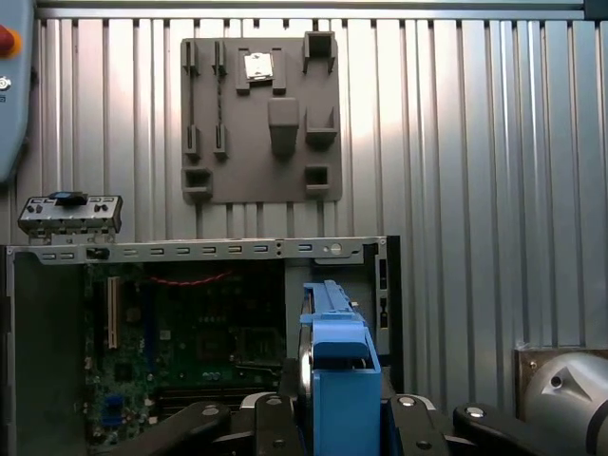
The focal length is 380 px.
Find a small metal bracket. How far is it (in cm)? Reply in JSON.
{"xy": [64, 218], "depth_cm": 35.1}
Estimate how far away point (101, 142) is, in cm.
49.0
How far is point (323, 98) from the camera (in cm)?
49.7
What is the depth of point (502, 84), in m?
0.518
